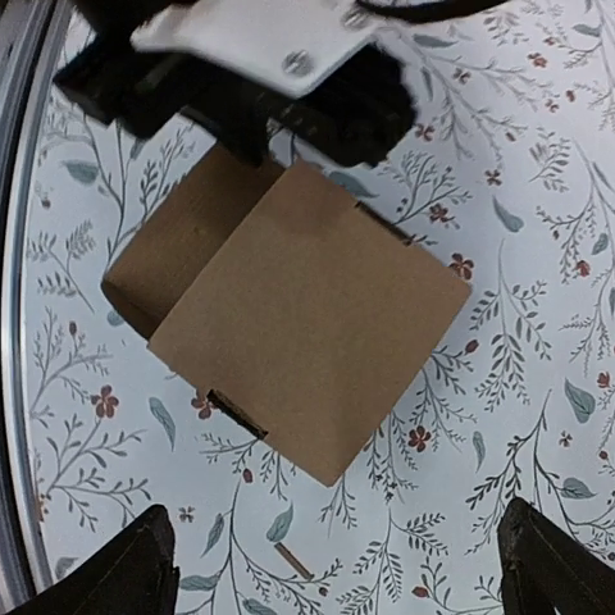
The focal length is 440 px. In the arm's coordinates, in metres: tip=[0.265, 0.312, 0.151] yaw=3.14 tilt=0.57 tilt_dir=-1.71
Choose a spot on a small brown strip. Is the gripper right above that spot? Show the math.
Small brown strip: pixel (282, 550)
Spot straight below the gripper: (318, 458)
Gap right in the image ≈ -0.020 m
Gap up in the image ≈ -0.070 m
Image right, in the arm's axes = (cos(yaw), sin(yaw)) = (cos(3.14), sin(3.14)) = (-1.000, 0.002)
Image up, in the arm's axes = (-sin(yaw), cos(yaw)) = (-0.002, -1.000)
Move = gap right × image right + gap up × image up = -0.020 × (-1.000, 0.002) + (-0.070) × (-0.002, -1.000) = (0.020, 0.070) m
Goal = tip + move = (0.265, 0.312) + (0.020, 0.070) = (0.285, 0.382) m
Distance to move = √(0.020² + 0.070²) = 0.073 m
Lined up (within 0.02 m)? 0.073 ≥ 0.02, so no
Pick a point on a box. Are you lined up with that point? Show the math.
Box: pixel (262, 282)
Spot straight below the gripper: (318, 458)
Gap right in the image ≈ -0.022 m
Gap up in the image ≈ 0.075 m
Image right, in the arm's axes = (cos(yaw), sin(yaw)) = (cos(3.14), sin(3.14)) = (-1.000, 0.002)
Image up, in the arm's axes = (-sin(yaw), cos(yaw)) = (-0.002, -1.000)
Move = gap right × image right + gap up × image up = -0.022 × (-1.000, 0.002) + 0.075 × (-0.002, -1.000) = (0.022, -0.075) m
Goal = tip + move = (0.265, 0.312) + (0.022, -0.075) = (0.287, 0.237) m
Distance to move = √(0.022² + (-0.075)²) = 0.078 m
Lined up (within 0.02 m)? 0.078 ≥ 0.02, so no
